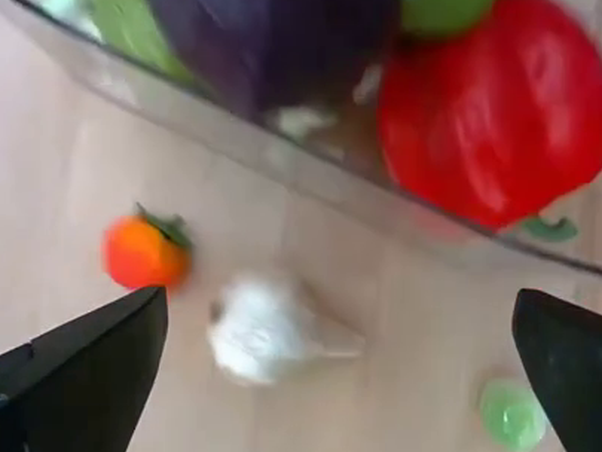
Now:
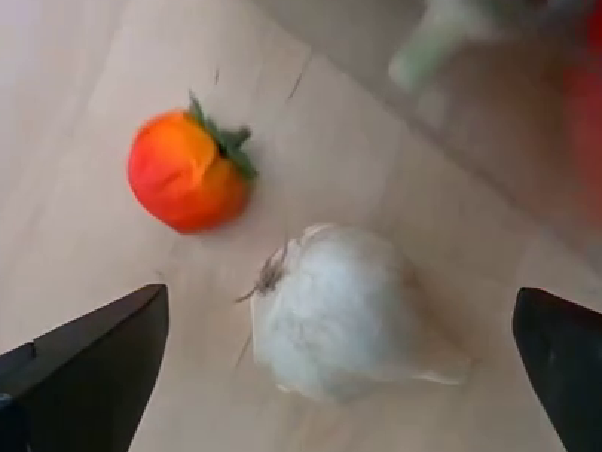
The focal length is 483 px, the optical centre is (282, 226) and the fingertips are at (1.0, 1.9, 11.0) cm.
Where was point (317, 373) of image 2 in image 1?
[259, 365]
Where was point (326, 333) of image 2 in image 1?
[259, 338]
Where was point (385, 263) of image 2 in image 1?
[290, 285]
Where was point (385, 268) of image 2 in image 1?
[291, 288]
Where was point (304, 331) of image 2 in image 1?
[245, 340]
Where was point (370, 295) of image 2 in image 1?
[284, 307]
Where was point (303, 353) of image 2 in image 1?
[248, 354]
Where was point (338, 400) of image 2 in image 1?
[276, 379]
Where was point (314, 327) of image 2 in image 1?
[251, 336]
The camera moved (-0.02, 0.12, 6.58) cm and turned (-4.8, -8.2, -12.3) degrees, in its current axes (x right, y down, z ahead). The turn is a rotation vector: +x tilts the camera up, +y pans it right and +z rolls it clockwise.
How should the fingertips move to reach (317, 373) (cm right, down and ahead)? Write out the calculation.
In image 1: (259, 365)
Lens distortion: small
Corrected for the turn = (259, 365) rotated by (4.8, 8.2, 12.3) degrees = (303, 322)
Shift in y = 322 - 373 = -51 px
Pixels from centre = 322 - 226 = 96 px
Depth = (focal length · move down - pixels from centre · move ahead) / shift = (483 · 0.12 - 96 · 6.58) / (-51) = (57.96 - 631.68) / (-51) = -573.72 / (-51) = 11.2 cm
Right of the camera = (x - centre x) · depth / focal length = (317 - 282) · 11.2 / 483 = 0.8 cm
Down from the camera = (y - centre y) · depth / focal length = (373 - 226) · 11.2 / 483 = 3.4 cm
From the fingertips = (right, down, depth) - fingertips = (0.8, 3.4, 11.2) - (1.0, 1.9, 11.0) = (-0.2, 1.5, 0.2) cm
Would closing now pinch that exact spot? maybe
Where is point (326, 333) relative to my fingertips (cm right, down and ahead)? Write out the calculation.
In image 1: (259, 338)
Lens distortion: small
Corrected for the turn = (259, 338) rotated by (4.8, 8.2, 12.3) degrees = (309, 296)
Shift in y = 296 - 333 = -37 px
Pixels from centre = 296 - 226 = 70 px
Depth = (focal length · move down - pixels from centre · move ahead) / shift = (483 · 0.12 - 70 · 6.58) / (-37) = (57.96 - 460.6) / (-37) = -402.64 / (-37) = 10.9 cm
Right of the camera = (x - centre x) · depth / focal length = (326 - 282) · 10.9 / 483 = 1.0 cm
Down from the camera = (y - centre y) · depth / focal length = (333 - 226) · 10.9 / 483 = 2.4 cm
From the fingertips = (right, down, depth) - fingertips = (1.0, 2.4, 10.9) - (1.0, 1.9, 11.0) = (0.0, 0.5, -0.1) cm
Would closing now pinch that exact spot? yes
